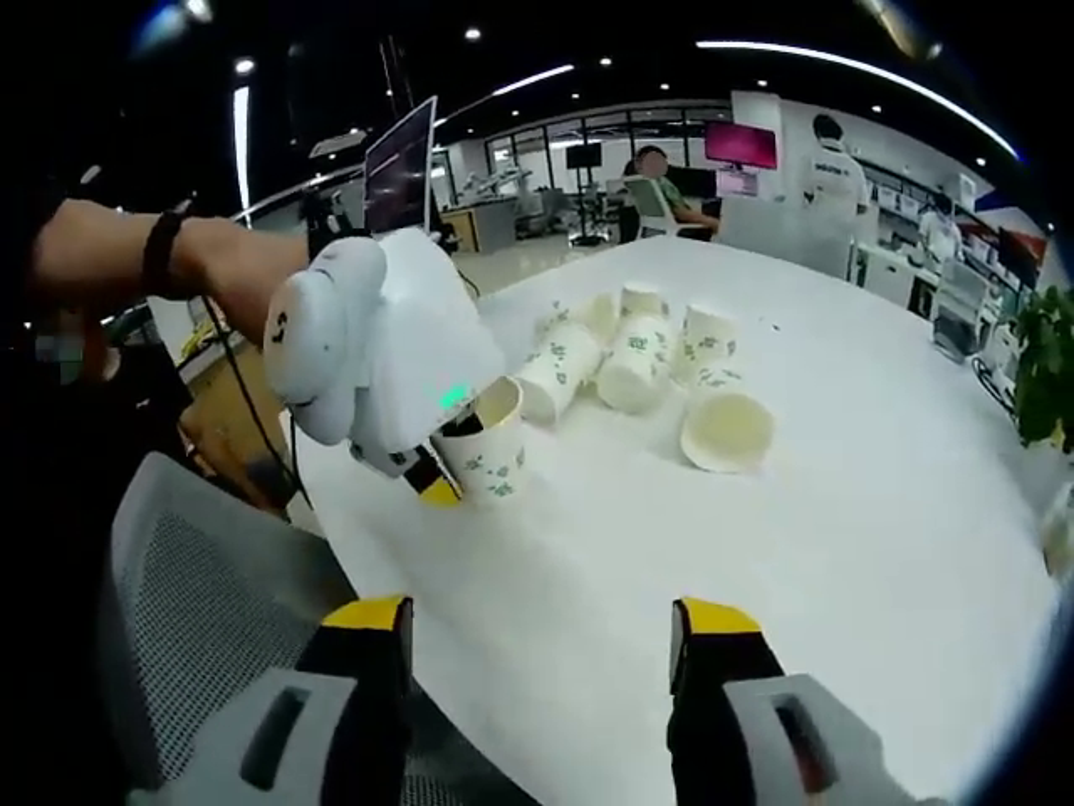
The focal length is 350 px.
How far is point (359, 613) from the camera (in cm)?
7.9
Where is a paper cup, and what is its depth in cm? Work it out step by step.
Location: (487, 460)
Opposite edges: (433, 444), (522, 440)
Size in pixels = sqrt((522 - 433)**2 + (444 - 440)**2) = 89 px
Physical size ~ 6.2 cm
Distance = focal length * physical size / size in pixels = 350 * 6.2 / 89 = 24.4 cm
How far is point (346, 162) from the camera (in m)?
3.74
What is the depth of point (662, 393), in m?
0.33
